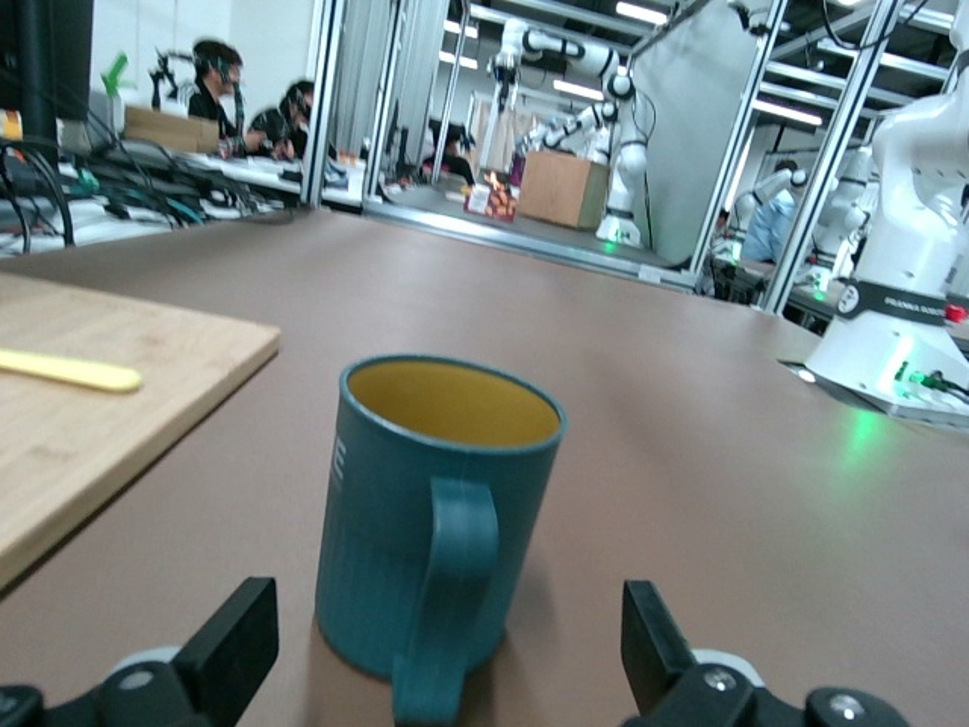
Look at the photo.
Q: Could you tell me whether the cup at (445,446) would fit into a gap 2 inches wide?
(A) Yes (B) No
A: (B) No
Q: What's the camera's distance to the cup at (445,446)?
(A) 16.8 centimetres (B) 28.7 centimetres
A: (A) 16.8 centimetres
